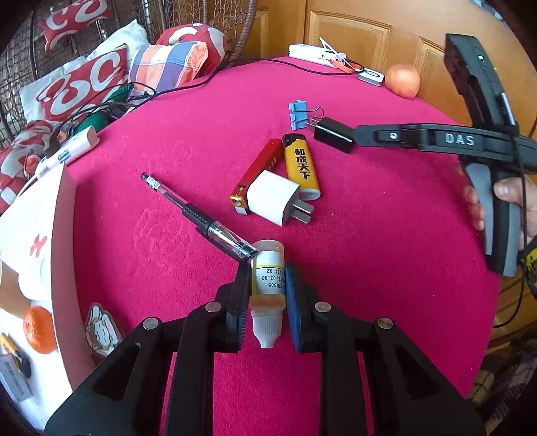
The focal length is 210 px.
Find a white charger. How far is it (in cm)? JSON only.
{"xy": [276, 198], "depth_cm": 13.2}
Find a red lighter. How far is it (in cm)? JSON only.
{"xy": [259, 164], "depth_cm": 16.3}
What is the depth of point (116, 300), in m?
0.113
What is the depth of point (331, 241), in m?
0.143
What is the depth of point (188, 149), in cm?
20.4
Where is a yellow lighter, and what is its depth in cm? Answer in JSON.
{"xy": [301, 165], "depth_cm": 16.8}
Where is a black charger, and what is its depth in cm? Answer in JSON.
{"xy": [333, 133], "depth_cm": 19.0}
